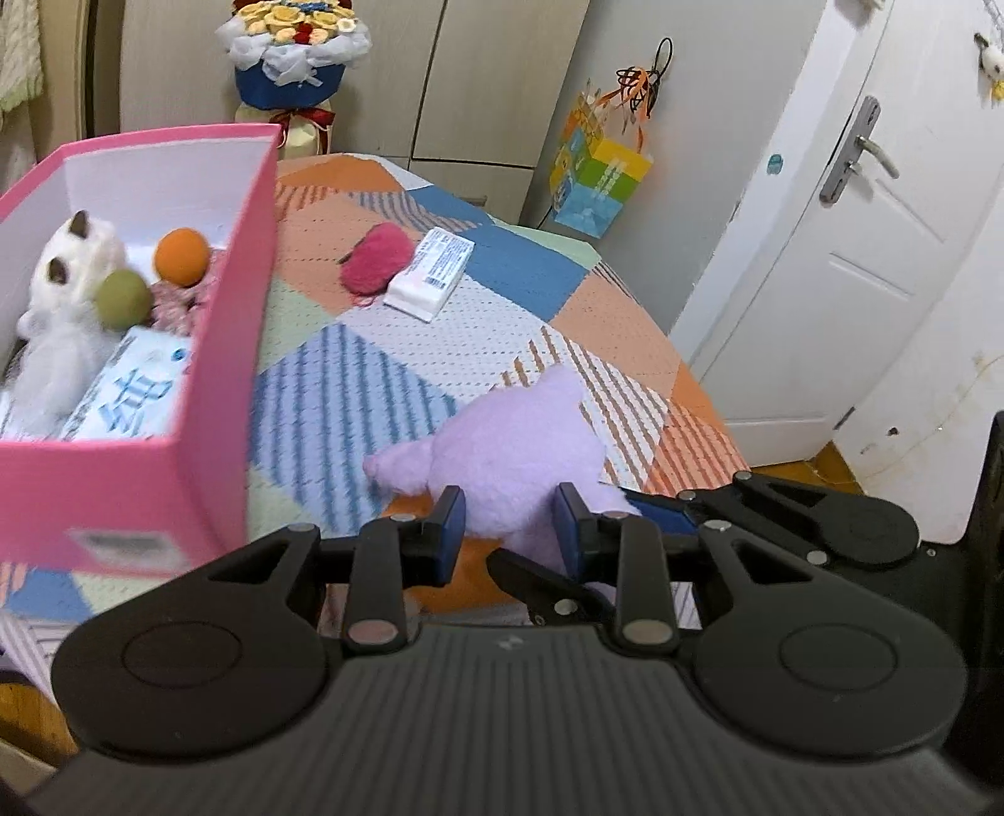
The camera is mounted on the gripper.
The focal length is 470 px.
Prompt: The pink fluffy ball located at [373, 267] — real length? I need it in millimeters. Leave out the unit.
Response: 62

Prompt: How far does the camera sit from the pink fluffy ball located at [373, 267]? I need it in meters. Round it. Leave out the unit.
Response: 0.33

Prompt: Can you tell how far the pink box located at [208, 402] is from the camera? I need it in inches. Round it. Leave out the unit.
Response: 5

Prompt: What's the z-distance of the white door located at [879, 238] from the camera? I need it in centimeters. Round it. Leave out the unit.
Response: 71

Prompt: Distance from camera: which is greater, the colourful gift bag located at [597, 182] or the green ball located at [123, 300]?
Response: colourful gift bag

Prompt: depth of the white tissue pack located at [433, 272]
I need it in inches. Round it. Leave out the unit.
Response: 14

